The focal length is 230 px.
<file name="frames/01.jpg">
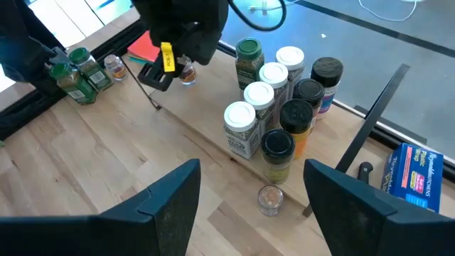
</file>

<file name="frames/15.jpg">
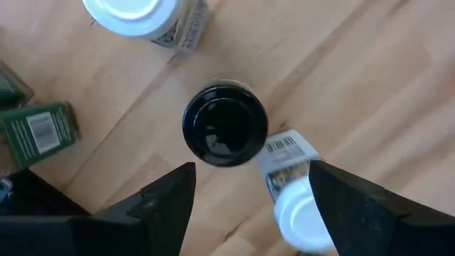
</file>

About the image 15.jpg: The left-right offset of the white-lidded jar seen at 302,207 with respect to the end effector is 3.0 centimetres to the right.
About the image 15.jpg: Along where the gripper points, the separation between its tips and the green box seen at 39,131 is 7.6 centimetres.
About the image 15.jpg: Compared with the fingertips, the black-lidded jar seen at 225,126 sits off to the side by 1.2 centimetres to the left.
